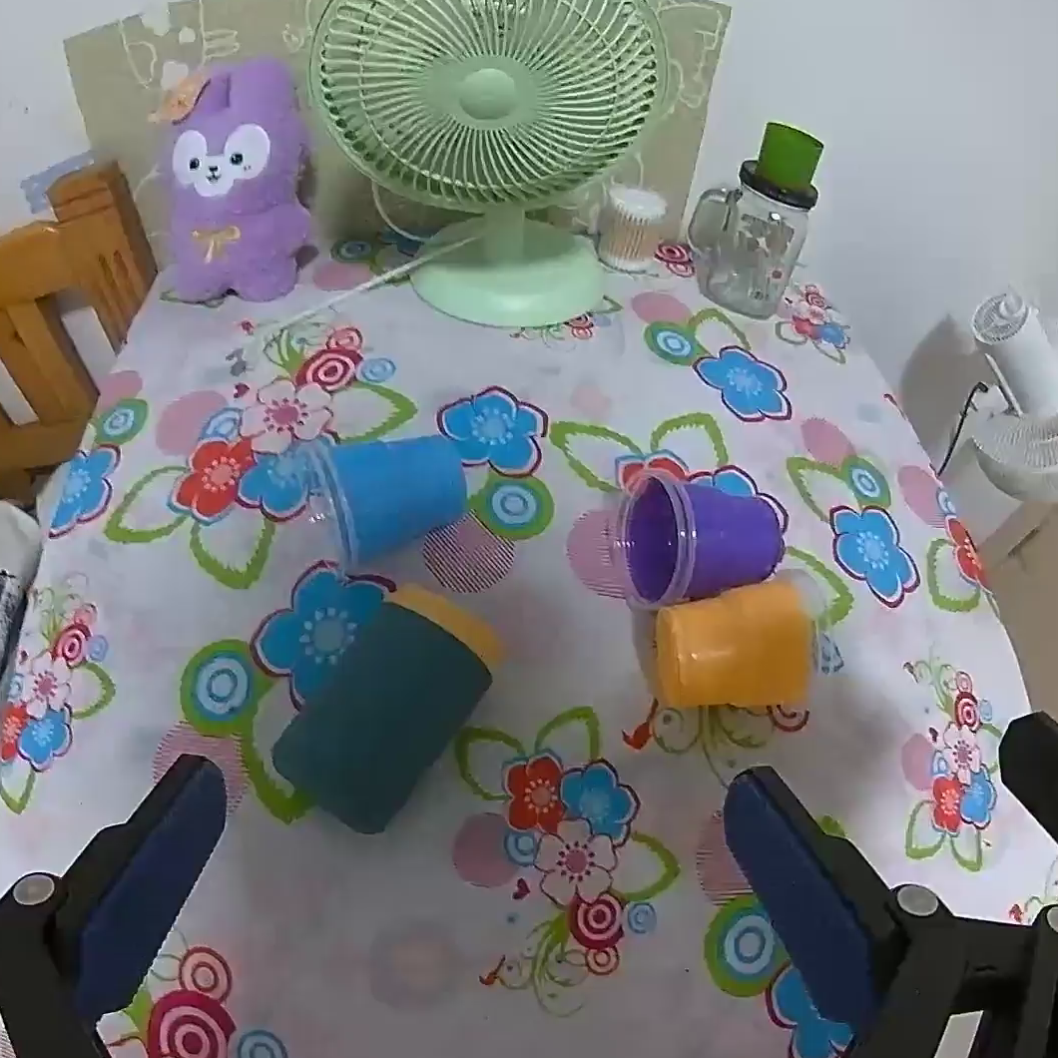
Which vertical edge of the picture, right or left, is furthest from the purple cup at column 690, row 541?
left
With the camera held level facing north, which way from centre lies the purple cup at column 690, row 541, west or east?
east
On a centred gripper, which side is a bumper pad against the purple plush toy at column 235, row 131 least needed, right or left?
right
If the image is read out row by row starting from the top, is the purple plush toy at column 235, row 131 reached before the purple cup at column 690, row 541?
yes
